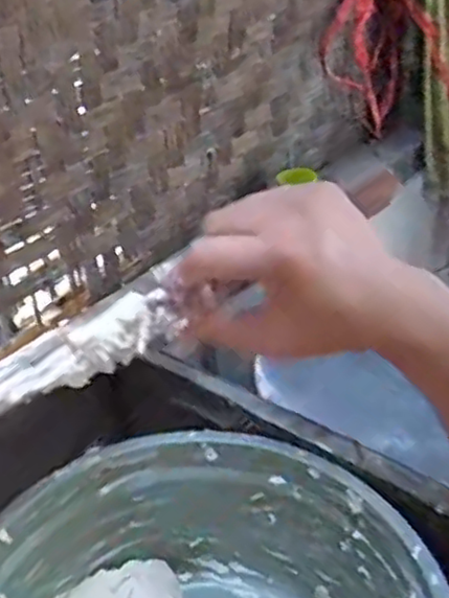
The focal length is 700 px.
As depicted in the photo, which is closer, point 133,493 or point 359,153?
point 133,493

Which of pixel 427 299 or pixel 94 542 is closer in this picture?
pixel 427 299

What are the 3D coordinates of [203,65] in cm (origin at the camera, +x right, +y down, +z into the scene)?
(-3.5, -39.4, 115.0)

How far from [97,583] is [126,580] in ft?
0.099

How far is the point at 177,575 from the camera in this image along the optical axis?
78.9 centimetres

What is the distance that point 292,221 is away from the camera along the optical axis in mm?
324

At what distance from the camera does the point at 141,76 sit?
106.0 centimetres

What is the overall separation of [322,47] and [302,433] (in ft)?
3.024

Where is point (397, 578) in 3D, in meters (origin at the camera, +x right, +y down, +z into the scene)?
(0.144, 0.234, 0.633)

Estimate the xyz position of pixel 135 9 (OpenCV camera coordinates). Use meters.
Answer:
(-0.132, -0.432, 1.003)

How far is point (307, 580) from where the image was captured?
75.1 centimetres

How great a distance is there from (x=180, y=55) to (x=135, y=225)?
11.29 inches

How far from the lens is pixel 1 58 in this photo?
2.823 feet

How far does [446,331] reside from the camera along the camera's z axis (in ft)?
1.177

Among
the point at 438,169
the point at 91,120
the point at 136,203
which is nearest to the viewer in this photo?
the point at 91,120

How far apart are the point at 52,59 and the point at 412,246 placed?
3.495 ft

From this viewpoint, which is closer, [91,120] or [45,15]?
[45,15]

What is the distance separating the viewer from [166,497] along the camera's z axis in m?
0.756

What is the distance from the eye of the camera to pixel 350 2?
4.495 ft

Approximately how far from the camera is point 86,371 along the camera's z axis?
1.148 ft

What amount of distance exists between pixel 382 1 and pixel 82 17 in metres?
0.726

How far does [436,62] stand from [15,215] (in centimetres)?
100.8

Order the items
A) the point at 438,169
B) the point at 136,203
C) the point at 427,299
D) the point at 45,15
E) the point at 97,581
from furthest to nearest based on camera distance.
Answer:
1. the point at 438,169
2. the point at 136,203
3. the point at 45,15
4. the point at 97,581
5. the point at 427,299
